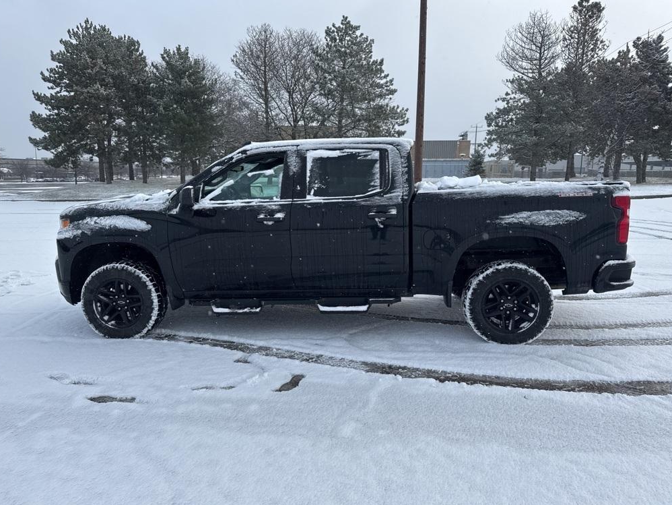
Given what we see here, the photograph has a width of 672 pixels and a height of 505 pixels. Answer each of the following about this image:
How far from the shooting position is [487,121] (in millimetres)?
40018

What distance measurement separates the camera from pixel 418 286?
4164mm

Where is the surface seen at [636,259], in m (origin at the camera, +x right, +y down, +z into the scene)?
(5.47, 0.14, 7.89)

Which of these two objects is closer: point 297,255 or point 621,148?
point 297,255

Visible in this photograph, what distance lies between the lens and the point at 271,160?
425 cm

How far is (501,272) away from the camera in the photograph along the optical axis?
3961 millimetres

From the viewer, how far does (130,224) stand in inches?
167

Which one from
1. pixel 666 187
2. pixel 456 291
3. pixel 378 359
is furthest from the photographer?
pixel 666 187

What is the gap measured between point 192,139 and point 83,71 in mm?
9917

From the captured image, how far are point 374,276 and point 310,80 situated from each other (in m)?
31.6

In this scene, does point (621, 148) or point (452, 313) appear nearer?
point (452, 313)

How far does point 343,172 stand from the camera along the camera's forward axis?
416 cm

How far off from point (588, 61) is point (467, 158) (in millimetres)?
21273

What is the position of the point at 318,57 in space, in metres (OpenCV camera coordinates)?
(-1.31, -14.31, 31.88)

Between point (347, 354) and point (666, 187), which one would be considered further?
point (666, 187)

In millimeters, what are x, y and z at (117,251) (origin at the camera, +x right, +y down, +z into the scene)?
(-2267, -13, 4489)

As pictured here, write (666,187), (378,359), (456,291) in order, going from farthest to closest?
(666,187), (456,291), (378,359)

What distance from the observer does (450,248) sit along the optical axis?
159 inches

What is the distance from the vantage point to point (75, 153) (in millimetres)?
35242

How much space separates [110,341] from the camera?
4.25 meters

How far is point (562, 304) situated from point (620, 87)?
3793cm

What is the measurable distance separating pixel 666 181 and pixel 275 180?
53.3 meters

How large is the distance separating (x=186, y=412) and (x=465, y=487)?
1802mm
